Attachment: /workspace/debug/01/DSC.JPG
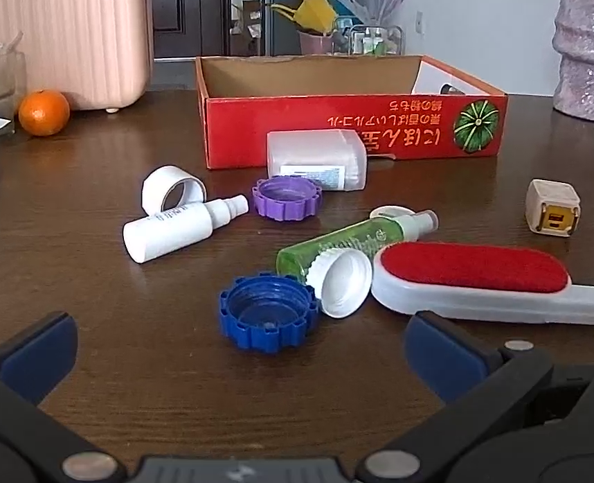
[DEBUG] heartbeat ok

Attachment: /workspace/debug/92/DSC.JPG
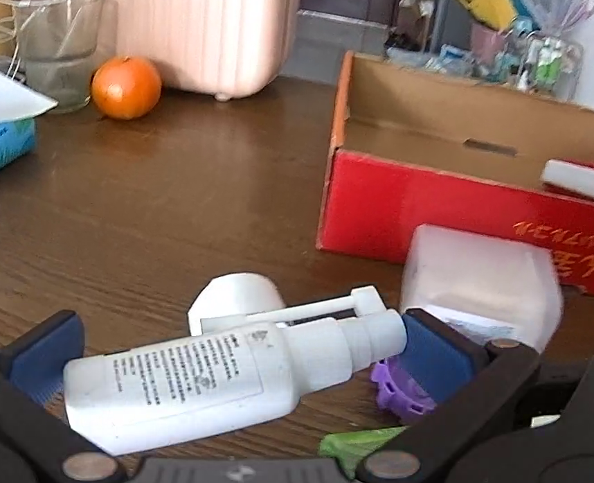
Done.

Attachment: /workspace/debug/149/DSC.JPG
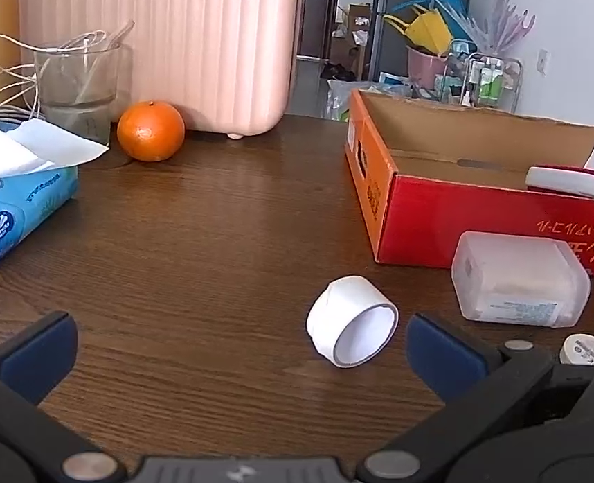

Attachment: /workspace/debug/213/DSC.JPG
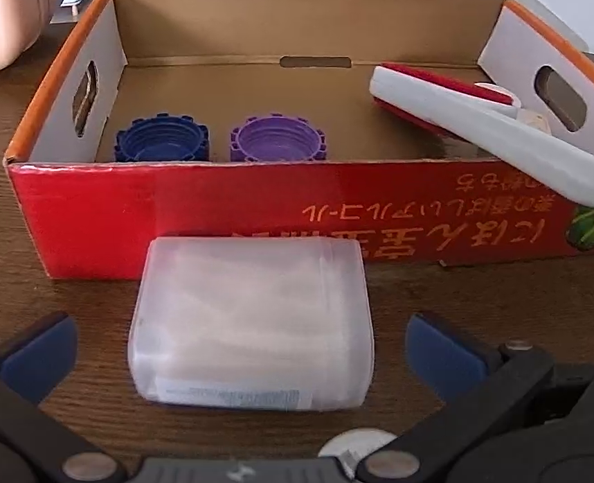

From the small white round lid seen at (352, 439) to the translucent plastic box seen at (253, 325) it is 5.5 cm.
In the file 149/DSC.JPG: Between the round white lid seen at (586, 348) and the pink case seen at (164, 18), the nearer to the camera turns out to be the round white lid.
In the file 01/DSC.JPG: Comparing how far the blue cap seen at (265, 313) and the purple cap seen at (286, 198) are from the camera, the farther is the purple cap.
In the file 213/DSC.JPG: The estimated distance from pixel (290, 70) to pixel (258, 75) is 2.7 cm.
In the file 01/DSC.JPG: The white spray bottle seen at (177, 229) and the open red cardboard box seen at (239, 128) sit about 15.7 cm from each other.
